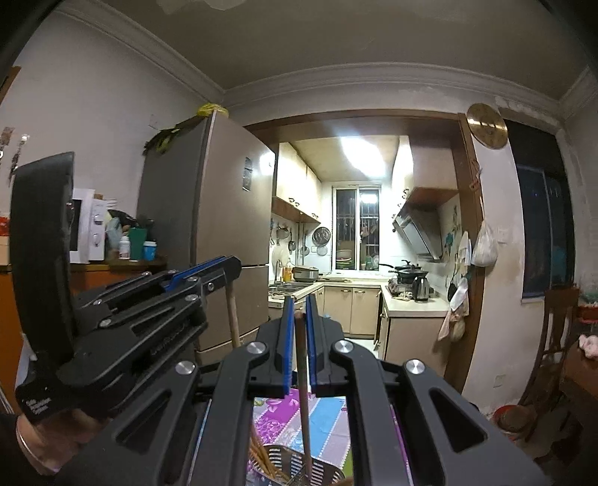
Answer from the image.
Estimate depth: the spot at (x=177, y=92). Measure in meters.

1.216 m.

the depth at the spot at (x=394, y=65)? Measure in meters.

1.191 m.

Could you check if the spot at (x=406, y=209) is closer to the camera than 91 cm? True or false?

False.

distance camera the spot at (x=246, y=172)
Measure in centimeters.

110.0 cm.

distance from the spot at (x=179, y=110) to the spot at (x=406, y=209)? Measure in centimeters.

219.6 cm.

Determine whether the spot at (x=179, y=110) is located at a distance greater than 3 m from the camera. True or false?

False.

